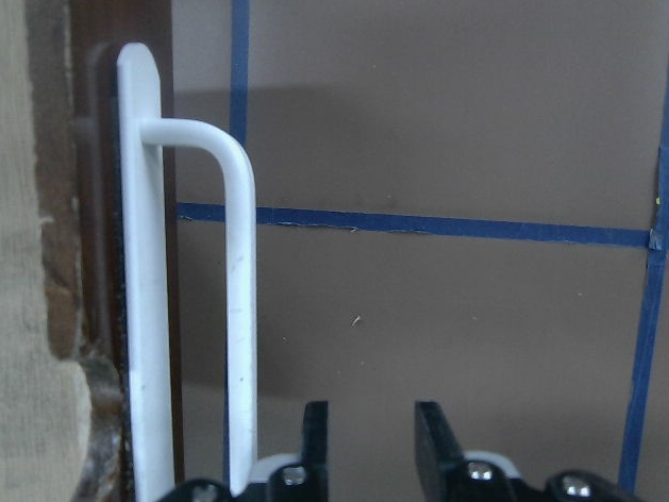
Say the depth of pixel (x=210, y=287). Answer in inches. I'd say 11.7 in.
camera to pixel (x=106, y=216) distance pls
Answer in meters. I'd say 0.127 m.
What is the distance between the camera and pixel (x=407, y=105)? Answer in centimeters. It's roughly 27.2 cm from the lens.
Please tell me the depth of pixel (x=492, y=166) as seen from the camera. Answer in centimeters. Somewhere near 27.2 cm.
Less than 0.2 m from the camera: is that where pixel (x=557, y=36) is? no
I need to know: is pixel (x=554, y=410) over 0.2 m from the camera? yes
